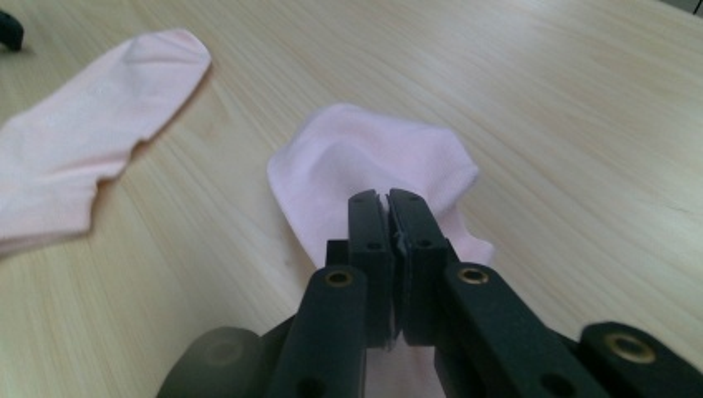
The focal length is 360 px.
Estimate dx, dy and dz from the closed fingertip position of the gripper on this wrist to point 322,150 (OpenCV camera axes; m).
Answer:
(-0.022, -0.029, 0.057)

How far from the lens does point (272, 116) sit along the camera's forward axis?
0.719 ft

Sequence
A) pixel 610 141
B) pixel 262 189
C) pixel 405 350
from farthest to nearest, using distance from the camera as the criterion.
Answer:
pixel 610 141 > pixel 262 189 > pixel 405 350

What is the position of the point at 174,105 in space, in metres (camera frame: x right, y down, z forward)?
(-0.107, -0.057, 0.218)

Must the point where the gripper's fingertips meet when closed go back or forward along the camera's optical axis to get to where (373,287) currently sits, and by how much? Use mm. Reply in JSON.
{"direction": "back", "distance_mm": 35}

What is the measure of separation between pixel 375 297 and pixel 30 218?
0.186 m

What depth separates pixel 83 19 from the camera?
0.278m

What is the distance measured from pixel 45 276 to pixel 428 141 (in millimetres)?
186

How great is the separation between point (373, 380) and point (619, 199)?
0.157 m

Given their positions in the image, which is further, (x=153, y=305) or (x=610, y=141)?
(x=610, y=141)

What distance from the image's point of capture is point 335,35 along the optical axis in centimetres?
26.6

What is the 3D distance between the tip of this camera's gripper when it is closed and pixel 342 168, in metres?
0.054

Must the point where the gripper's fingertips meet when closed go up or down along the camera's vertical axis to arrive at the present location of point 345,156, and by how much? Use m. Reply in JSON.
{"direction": "up", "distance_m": 0.025}

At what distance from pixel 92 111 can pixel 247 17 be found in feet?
0.433

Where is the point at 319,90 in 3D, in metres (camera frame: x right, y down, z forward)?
(-0.021, -0.070, 0.233)

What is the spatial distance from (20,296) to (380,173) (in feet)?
0.551

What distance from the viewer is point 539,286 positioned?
162 millimetres

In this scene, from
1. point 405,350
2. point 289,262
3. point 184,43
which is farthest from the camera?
point 184,43

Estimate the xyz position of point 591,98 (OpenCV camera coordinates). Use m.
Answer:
(0.155, -0.064, 0.231)

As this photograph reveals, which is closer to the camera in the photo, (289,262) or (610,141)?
(289,262)

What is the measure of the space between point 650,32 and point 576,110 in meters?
0.119

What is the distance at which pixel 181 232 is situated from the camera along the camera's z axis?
17.6 cm

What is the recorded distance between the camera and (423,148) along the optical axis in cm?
16.8

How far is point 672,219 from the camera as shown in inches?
7.13

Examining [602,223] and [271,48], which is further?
[271,48]

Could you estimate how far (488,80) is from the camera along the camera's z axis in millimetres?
241

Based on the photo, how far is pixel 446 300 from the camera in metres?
0.070
